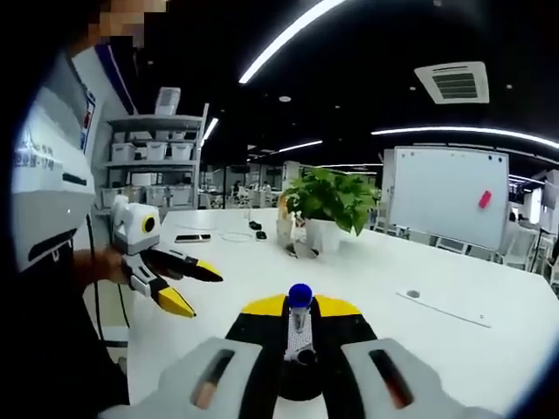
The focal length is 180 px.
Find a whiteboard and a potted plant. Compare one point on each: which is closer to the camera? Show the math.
Whiteboard: at (441, 182), depth ~ 94.5 cm
Potted plant: at (328, 198), depth ~ 64.3 cm
Comparison: 64.3 < 94.5
Answer: potted plant
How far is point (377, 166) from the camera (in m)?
4.79
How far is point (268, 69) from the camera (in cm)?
221.7
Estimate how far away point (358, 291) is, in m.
0.42
